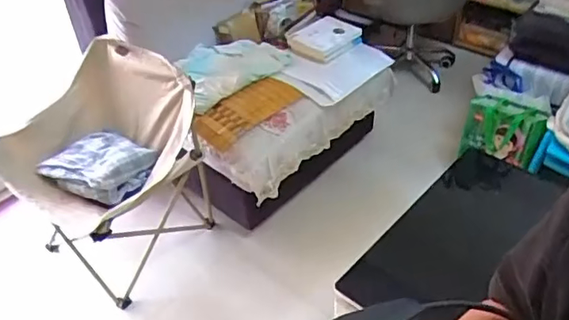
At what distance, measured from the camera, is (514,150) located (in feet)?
6.185

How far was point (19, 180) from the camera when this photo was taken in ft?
5.568

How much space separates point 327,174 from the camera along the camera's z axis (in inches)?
82.99

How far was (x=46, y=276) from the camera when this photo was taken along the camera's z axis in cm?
190.0

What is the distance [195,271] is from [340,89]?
797mm

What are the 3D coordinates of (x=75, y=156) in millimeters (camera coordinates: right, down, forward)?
(-672, -11, 1727)

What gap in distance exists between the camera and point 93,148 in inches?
68.51

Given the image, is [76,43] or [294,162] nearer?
[294,162]

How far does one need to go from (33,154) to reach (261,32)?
3.147 feet

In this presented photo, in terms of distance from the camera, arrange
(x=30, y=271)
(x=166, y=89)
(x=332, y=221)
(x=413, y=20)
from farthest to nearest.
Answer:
(x=413, y=20), (x=332, y=221), (x=30, y=271), (x=166, y=89)

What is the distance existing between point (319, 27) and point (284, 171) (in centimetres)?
61.0

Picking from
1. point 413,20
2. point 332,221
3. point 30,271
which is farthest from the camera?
point 413,20

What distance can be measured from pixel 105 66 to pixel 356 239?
3.863 feet

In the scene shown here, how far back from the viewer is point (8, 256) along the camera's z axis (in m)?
2.008

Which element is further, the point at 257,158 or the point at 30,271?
the point at 30,271

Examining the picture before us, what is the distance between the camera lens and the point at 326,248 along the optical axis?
83.24 inches

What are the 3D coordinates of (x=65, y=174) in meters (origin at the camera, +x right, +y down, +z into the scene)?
(-0.677, 0.045, 1.658)

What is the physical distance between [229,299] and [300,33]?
3.263 ft

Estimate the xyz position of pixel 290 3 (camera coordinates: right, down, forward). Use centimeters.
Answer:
(2.4, -63.4, 218.7)

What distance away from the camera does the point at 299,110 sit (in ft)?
5.970

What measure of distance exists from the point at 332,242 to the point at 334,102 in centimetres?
59.2

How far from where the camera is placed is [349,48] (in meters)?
2.043

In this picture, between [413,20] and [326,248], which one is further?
[413,20]
